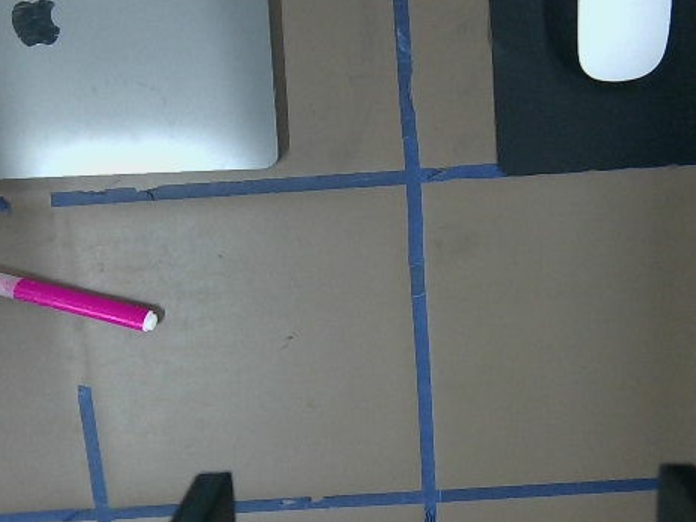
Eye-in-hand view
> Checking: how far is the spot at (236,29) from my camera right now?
45.3 cm.
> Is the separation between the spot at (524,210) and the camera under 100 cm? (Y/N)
Y.
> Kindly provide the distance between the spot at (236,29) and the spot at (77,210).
16.8 cm.
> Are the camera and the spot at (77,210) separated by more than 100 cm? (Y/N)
N.
